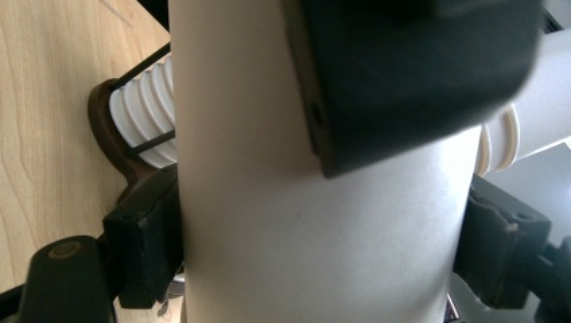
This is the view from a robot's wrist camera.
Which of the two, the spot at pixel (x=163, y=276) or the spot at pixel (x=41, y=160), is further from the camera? the spot at pixel (x=41, y=160)
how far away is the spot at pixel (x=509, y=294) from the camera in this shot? 2.6 inches
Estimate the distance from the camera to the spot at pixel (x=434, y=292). 2.7 inches
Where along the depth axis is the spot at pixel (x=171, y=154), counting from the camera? 9.8 inches
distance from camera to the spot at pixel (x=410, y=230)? 2.3 inches
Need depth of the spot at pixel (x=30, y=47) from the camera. 8.3 inches
